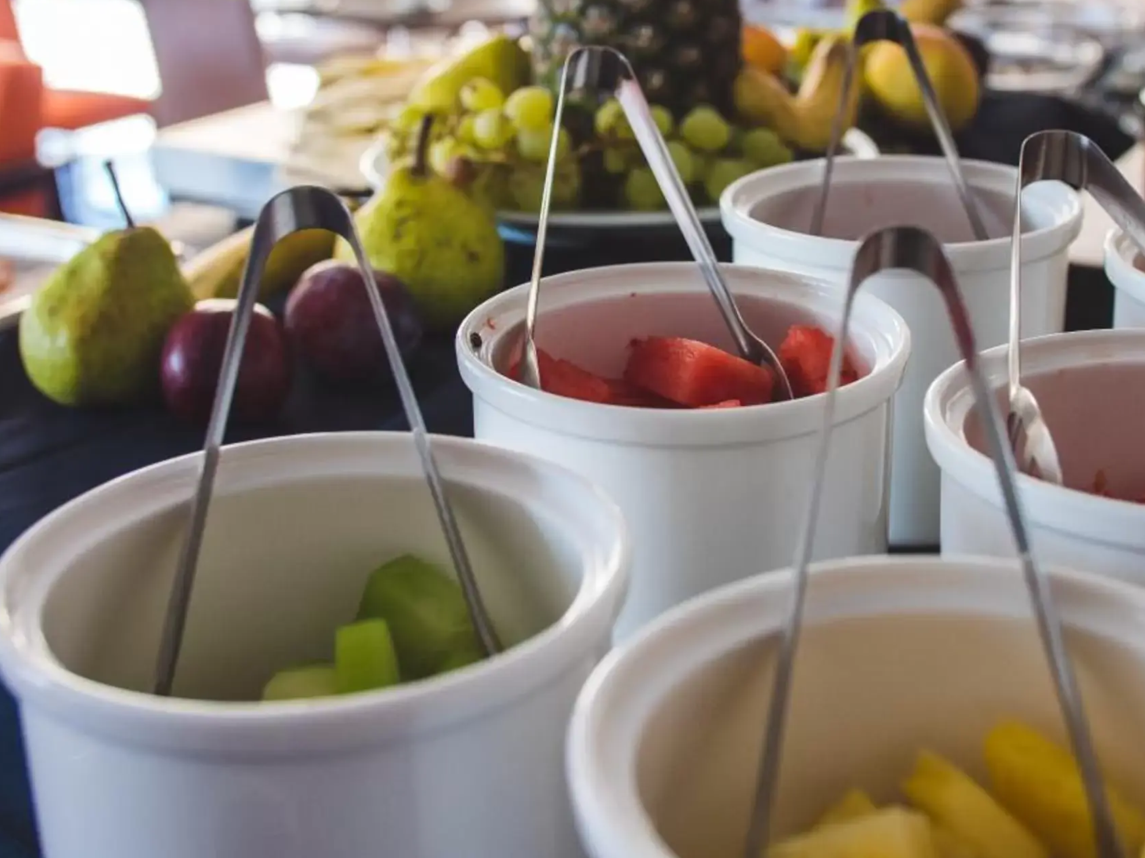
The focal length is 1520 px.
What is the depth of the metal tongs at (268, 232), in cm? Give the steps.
Edge pixels: (319, 187), (156, 694)
Real size ≈ 15.1 cm
Size in the image = √((319 - 156)² + (694 - 187)²) = 533 px
Depth = focal length · real size / size in the image = 1520 · 15.1 / 533 = 43.1 cm
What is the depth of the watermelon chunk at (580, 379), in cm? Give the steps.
Edge pixels: (536, 354), (624, 394)
Real size ≈ 3.6 cm
Size in the image = √((624 - 536)² + (394 - 354)²) = 97 px
Depth = focal length · real size / size in the image = 1520 · 3.6 / 97 = 56.4 cm
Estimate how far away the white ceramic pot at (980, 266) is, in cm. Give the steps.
Edge pixels: (899, 155), (899, 545)
Real size ≈ 16.6 cm
Size in the image = 545 - 155 = 390 px
Depth = focal length · real size / size in the image = 1520 · 16.6 / 390 = 64.7 cm
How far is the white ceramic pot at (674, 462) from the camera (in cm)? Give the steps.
Edge pixels: (455, 355), (910, 355)
Real size ≈ 14.4 cm
Size in the image = 910 - 455 = 455 px
Depth = focal length · real size / size in the image = 1520 · 14.4 / 455 = 48.1 cm
